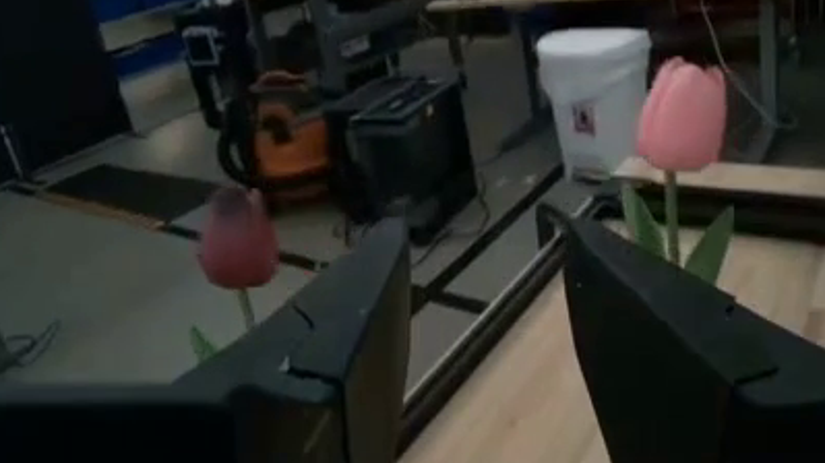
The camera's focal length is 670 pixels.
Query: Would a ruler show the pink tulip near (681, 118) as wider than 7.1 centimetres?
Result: no
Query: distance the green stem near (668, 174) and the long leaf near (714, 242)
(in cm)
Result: 3.5 centimetres
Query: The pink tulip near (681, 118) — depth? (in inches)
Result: 10.7 inches
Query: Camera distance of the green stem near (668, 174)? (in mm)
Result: 288 millimetres
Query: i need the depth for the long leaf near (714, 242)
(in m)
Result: 0.285 metres
